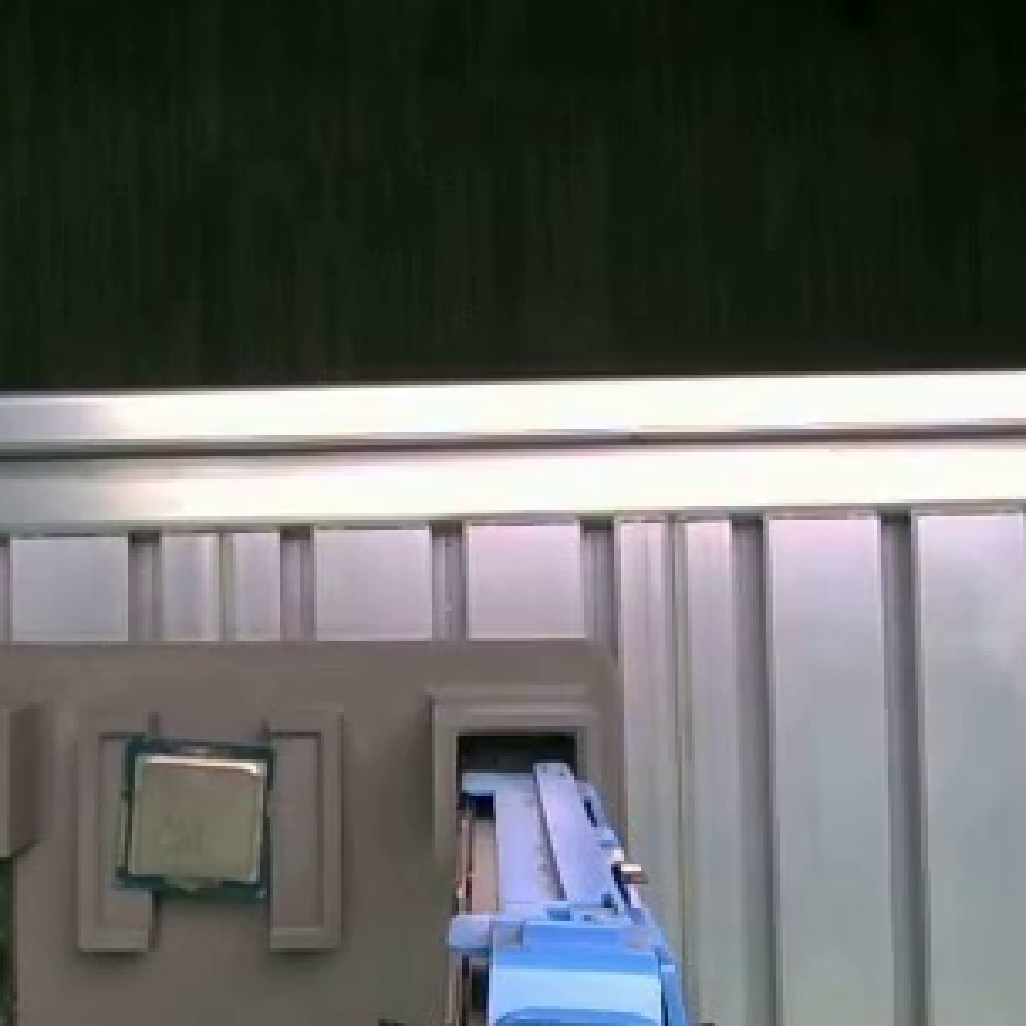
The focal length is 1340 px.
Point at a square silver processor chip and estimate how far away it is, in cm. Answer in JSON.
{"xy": [197, 815], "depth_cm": 33.2}
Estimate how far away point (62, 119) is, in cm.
116.5
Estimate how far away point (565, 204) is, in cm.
117.7
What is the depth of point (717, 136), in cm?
118.5
